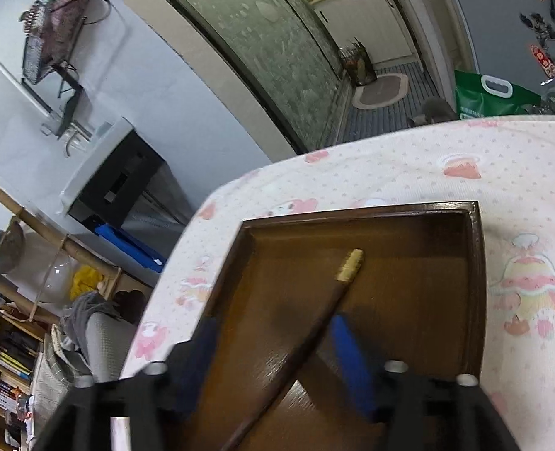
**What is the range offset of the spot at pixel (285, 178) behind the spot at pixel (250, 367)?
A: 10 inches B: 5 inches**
B

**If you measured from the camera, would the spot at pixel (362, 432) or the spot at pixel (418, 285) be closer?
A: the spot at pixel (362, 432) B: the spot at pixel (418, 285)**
A

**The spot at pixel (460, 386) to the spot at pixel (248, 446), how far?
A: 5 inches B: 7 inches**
A

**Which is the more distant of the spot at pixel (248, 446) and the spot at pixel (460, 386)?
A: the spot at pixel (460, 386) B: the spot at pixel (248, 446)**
B

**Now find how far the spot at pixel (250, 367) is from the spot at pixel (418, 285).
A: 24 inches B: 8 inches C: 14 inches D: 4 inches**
D

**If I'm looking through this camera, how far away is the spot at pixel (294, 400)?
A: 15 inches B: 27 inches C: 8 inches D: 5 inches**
D

